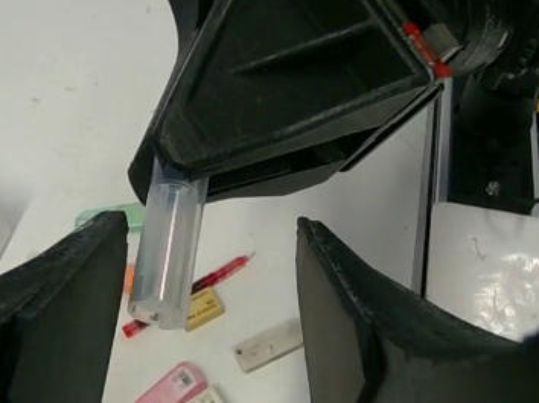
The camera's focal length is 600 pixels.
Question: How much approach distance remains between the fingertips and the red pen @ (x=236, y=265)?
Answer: 0.167 m

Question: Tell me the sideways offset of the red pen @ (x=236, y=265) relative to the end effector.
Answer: Right 0.009 m

